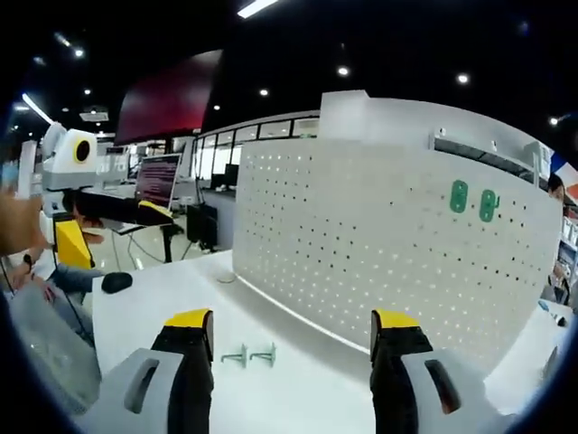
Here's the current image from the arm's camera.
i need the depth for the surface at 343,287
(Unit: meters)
0.318 m
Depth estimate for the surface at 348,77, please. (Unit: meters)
2.291 m
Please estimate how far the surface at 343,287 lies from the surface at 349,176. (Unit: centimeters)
19.2 cm
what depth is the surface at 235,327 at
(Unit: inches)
13.1 in
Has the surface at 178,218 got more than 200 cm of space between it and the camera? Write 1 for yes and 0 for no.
1
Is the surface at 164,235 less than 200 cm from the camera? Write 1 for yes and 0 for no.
1
